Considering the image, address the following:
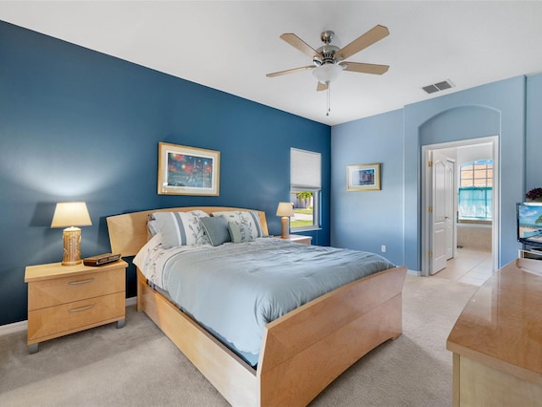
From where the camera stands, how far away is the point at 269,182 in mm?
4403

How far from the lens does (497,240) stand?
136 inches

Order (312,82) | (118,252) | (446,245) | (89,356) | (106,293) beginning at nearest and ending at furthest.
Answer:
1. (89,356)
2. (106,293)
3. (118,252)
4. (312,82)
5. (446,245)

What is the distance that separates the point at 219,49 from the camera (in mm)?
2717

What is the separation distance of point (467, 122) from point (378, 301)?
10.9 feet

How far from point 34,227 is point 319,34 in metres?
3.21

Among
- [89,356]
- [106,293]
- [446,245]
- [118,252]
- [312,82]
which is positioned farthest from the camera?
[446,245]

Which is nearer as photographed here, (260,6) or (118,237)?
(260,6)

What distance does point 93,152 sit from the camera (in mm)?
2808

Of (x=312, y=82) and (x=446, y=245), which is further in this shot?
(x=446, y=245)

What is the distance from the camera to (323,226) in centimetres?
534

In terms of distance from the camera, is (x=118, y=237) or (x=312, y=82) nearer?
(x=118, y=237)

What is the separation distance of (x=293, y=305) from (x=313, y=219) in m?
3.93

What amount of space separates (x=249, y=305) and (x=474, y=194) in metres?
8.11

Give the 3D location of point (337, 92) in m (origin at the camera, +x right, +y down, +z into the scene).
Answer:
(0.95, -1.59, 3.75)

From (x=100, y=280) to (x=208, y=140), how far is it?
6.99ft

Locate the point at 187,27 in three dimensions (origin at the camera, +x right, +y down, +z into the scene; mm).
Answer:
(-747, -1582, 2380)

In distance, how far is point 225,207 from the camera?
3778 millimetres

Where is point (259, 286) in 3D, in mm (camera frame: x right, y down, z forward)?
(-66, 469, 1501)

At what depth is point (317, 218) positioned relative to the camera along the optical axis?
533cm

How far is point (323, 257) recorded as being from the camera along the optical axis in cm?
224

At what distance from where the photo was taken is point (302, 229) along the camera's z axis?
16.5 feet

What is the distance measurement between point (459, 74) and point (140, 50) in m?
3.71
